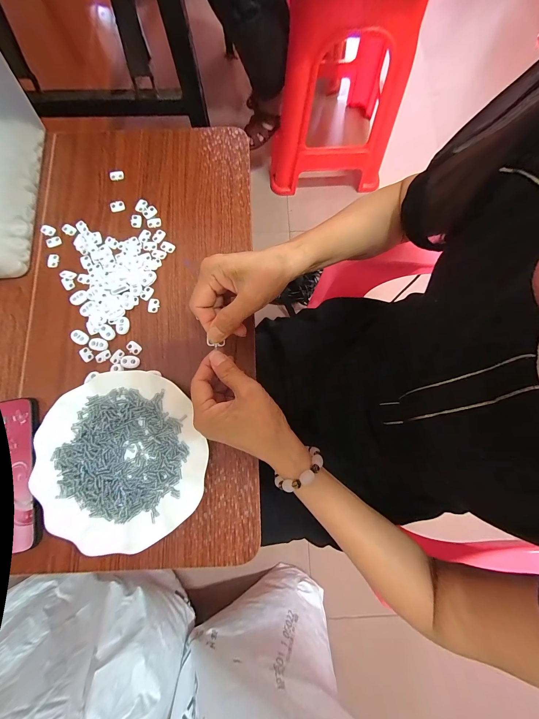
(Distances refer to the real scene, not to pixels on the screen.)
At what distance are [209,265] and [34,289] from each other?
0.272 metres

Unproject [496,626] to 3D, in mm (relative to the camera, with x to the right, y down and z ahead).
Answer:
(177, 208, 207)

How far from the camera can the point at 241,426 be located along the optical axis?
0.239 m

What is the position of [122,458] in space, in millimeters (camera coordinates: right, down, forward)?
(-169, 113, 306)

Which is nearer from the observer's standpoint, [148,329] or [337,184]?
[148,329]

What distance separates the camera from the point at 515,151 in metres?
0.189

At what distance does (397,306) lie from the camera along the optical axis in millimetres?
450

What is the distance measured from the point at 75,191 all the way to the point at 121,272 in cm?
15.1

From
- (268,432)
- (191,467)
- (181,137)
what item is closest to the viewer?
(268,432)

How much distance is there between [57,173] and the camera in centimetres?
37.9

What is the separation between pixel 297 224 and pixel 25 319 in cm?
85.1

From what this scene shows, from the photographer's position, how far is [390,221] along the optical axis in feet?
1.088

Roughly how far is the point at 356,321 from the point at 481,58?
223.1 centimetres

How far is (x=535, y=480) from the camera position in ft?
0.954

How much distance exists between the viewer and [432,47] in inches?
59.75

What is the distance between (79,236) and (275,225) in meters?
0.723

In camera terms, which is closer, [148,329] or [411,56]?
[148,329]

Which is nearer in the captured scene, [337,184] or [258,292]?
[258,292]

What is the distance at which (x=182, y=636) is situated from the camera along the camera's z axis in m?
0.555

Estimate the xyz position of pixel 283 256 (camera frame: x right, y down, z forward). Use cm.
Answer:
(1.4, -10.3, 26.6)

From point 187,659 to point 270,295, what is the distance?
2.494 ft

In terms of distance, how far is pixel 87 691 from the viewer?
0.407 meters

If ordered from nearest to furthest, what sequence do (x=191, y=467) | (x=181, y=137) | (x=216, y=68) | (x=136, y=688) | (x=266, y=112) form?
(x=191, y=467) < (x=181, y=137) < (x=136, y=688) < (x=266, y=112) < (x=216, y=68)
